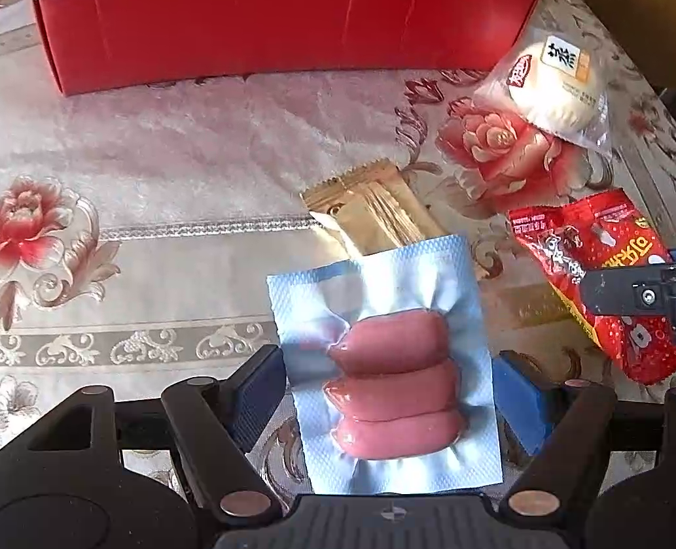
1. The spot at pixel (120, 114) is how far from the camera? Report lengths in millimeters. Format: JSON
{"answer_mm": 239}
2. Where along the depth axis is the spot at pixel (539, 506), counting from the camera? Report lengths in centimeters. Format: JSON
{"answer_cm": 5.9}
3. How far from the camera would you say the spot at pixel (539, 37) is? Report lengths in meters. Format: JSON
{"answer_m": 0.260}
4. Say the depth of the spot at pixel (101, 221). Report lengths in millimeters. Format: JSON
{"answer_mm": 207}
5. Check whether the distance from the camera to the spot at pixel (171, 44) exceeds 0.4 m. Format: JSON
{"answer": false}
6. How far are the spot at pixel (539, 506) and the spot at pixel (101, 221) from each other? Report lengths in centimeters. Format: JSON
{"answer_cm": 21.0}
